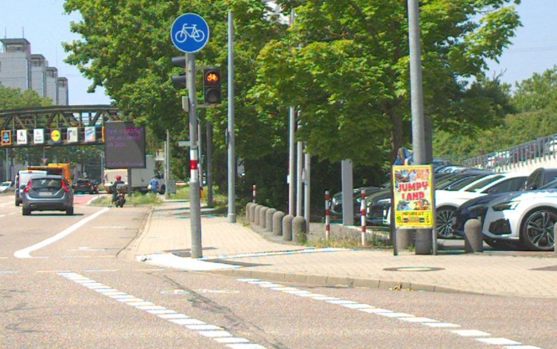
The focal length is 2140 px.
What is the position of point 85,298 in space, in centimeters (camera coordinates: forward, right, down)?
(2302, -209, 132)

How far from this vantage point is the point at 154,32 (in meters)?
64.6

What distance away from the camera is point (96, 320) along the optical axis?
19.5 m

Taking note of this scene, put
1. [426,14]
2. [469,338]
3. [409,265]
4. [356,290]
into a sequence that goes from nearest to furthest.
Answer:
[469,338], [356,290], [409,265], [426,14]

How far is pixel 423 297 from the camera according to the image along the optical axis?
2306 centimetres

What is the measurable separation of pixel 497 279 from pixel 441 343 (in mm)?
8464

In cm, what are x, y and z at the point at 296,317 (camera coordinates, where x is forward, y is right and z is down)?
(1965, 16, 130)

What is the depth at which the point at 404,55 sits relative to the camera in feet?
113

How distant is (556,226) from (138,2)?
1344 inches

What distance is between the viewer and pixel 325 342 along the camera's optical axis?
1711 cm

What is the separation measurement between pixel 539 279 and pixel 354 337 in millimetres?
8114

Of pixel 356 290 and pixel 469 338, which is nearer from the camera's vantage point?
pixel 469 338

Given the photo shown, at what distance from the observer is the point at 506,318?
1948 cm

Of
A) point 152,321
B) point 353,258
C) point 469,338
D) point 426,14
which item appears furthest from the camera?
point 426,14

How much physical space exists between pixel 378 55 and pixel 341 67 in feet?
1.91

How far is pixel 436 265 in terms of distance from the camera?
2748 cm

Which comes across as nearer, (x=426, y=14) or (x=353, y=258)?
(x=353, y=258)

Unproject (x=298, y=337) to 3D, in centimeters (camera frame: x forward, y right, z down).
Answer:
(1746, 17, 132)

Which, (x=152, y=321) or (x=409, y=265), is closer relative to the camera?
(x=152, y=321)

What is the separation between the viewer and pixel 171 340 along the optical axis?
17237 millimetres

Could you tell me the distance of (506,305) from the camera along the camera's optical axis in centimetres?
2167

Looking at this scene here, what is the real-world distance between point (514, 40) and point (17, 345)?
56.5 ft

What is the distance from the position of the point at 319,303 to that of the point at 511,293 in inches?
125
